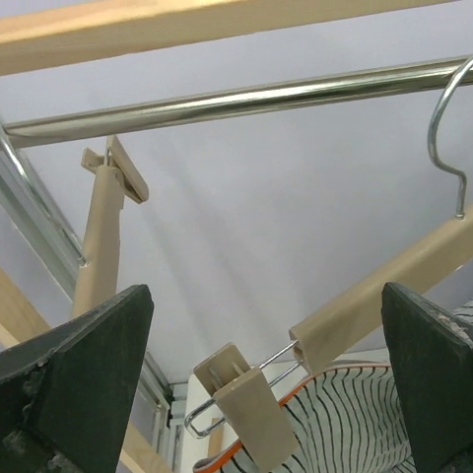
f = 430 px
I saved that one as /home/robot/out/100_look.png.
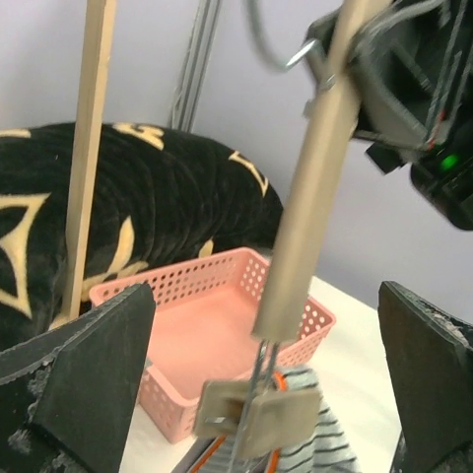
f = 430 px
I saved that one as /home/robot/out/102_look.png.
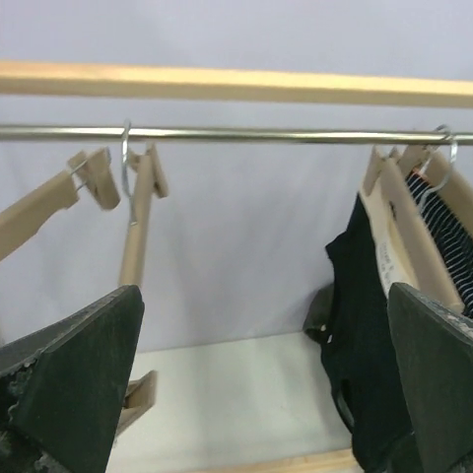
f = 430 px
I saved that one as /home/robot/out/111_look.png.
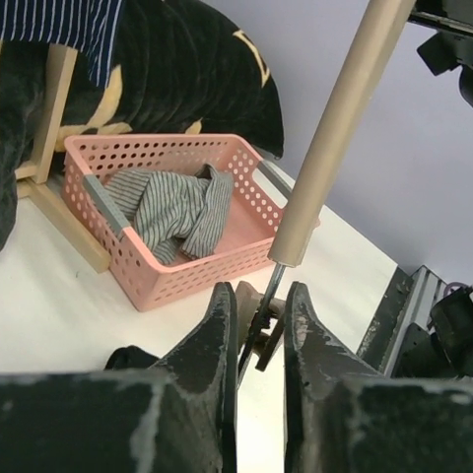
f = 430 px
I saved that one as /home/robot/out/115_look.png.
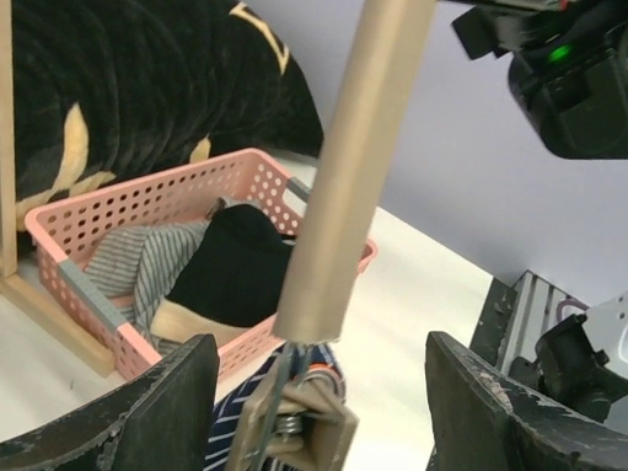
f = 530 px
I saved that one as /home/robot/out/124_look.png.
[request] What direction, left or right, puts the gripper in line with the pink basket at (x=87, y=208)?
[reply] Going by the photo, left.
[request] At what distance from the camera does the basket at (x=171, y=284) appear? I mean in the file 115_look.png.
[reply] Roughly 44.3 cm.
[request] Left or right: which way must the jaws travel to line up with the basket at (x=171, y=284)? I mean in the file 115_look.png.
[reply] Easy: left.
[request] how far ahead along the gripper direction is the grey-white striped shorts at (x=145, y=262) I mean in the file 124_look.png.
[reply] Looks like 24.8 cm.
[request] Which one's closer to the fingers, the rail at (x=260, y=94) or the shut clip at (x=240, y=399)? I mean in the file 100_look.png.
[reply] The shut clip is nearer.
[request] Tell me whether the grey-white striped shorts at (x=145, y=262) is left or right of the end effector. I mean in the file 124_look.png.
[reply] Left, I think.
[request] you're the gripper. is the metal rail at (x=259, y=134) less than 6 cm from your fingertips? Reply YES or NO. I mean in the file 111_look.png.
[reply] NO
